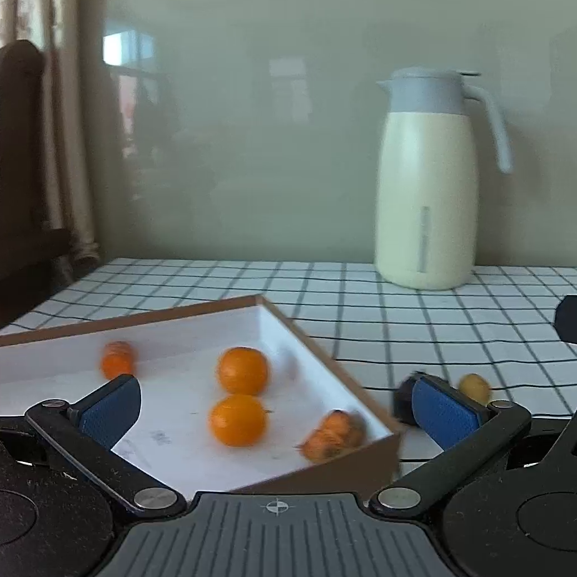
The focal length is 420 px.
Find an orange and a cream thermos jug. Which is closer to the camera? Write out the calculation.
Orange: pixel (239, 419), depth ~ 23.7 cm
Cream thermos jug: pixel (427, 181), depth ~ 45.1 cm
Compare the depths: 23.7 < 45.1
Closer to the camera: orange
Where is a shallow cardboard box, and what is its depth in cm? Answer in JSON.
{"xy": [10, 372], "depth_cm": 30.0}
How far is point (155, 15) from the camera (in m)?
0.57
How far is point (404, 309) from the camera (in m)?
0.44
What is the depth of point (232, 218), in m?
0.65
